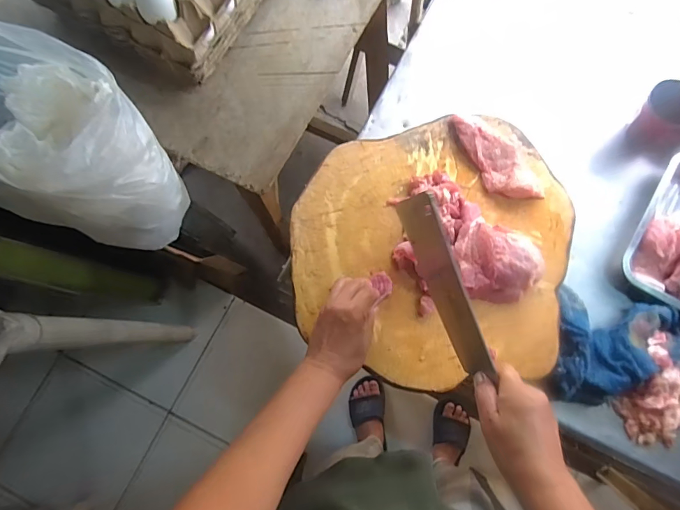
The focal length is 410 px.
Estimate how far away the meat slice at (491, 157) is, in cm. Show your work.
Edges: (450, 117), (543, 196)
Actual span ≈ 18.1 cm
Apparent span = √((543 − 450)² + (196 − 117)²) = 122 px
Depth = focal length × actual span ÷ apparent span = 410 × 18.1 ÷ 122 = 60.8 cm
